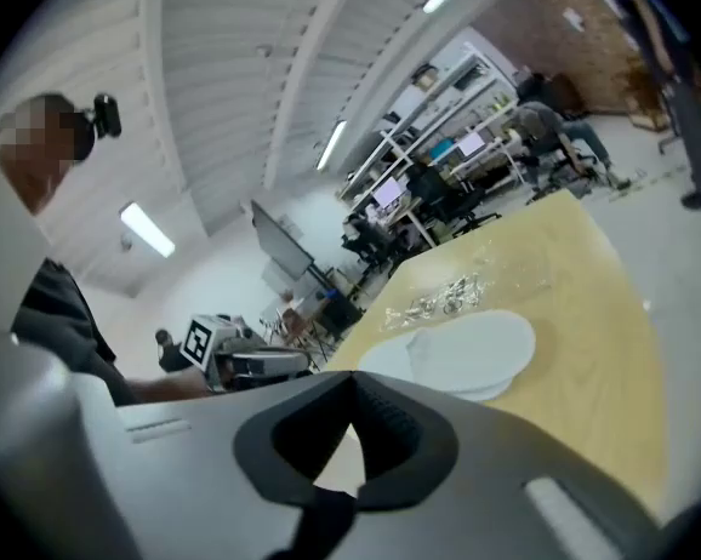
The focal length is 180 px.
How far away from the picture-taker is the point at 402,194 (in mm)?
2831

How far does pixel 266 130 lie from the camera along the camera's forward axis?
203.5cm

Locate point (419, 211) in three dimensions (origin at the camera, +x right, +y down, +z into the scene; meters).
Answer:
(1.450, -1.464, 3.617)

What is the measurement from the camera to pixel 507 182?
217.0 cm

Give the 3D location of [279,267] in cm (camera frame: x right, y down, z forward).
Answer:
(-103.6, -18.7, 258.1)

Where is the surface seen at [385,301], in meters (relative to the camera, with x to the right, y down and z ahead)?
(0.112, 0.069, 0.582)

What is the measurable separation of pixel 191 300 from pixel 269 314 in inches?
62.07

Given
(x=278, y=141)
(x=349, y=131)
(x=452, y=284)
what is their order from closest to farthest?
1. (x=452, y=284)
2. (x=278, y=141)
3. (x=349, y=131)

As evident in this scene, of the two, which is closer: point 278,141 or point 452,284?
point 452,284

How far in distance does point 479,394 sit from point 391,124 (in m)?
6.41

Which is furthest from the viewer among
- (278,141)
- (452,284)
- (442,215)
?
(278,141)

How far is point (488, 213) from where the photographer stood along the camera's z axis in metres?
2.04

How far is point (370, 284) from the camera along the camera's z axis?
3.49 m

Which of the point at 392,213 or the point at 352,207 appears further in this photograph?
the point at 352,207

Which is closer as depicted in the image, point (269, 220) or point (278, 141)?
point (269, 220)

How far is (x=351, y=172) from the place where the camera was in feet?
12.60

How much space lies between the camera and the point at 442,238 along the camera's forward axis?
2629mm

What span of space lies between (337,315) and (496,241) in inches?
92.29

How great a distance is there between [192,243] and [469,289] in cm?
382.0

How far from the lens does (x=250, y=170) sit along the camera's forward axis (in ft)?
8.50

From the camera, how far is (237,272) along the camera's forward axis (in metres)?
2.86

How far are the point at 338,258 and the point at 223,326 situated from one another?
140.36 inches

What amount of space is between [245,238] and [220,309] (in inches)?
53.02
